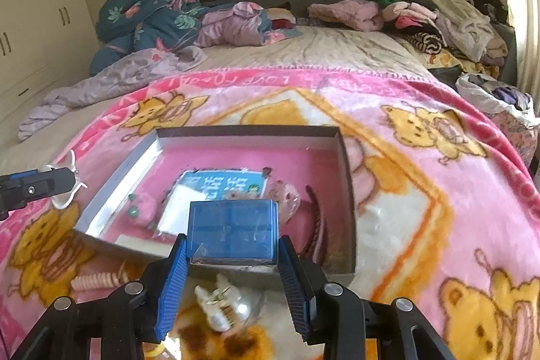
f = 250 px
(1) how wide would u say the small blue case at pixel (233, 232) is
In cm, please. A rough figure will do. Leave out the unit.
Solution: 4
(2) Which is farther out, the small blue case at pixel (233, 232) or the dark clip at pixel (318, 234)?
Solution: dark clip
